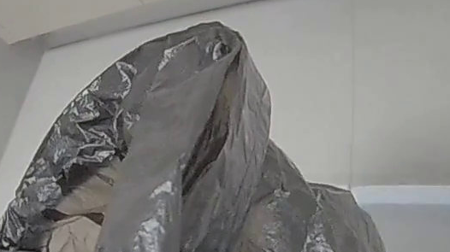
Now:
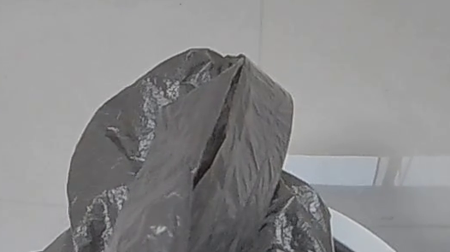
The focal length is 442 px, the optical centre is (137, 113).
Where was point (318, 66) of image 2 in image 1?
[401, 124]
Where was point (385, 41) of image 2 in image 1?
out of view
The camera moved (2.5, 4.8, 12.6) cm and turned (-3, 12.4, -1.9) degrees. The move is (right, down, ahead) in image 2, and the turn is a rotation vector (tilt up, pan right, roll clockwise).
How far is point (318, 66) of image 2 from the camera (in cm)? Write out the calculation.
In image 1: (401, 124)
Lens distortion: too large to triangulate
Depth ≈ 48.1 cm
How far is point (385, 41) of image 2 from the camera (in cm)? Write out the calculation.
In image 1: out of view, so can't triangulate
Depth ≈ 46.1 cm
